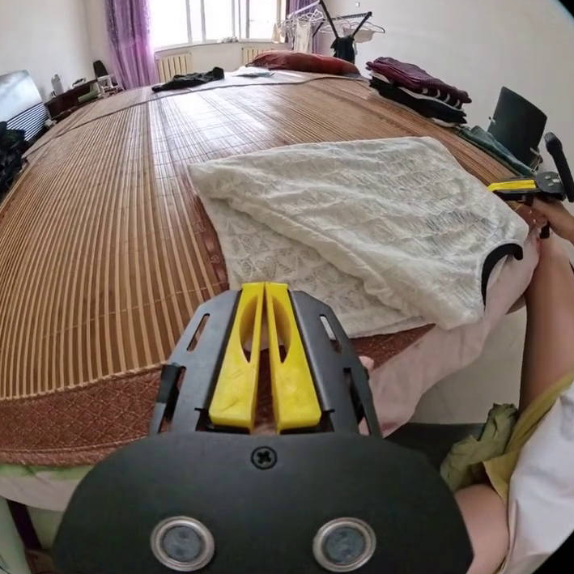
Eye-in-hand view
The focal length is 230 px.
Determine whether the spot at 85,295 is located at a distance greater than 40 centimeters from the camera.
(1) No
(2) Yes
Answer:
(1) No
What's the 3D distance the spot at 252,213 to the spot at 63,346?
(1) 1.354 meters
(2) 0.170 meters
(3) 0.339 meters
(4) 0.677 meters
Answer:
(3) 0.339 meters
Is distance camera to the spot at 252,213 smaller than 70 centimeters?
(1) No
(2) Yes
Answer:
(2) Yes
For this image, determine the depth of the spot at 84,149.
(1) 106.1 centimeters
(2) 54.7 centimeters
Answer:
(2) 54.7 centimeters
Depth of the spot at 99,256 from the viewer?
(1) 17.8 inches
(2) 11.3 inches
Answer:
(2) 11.3 inches
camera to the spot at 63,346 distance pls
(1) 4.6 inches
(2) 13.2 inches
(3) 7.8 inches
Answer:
(3) 7.8 inches
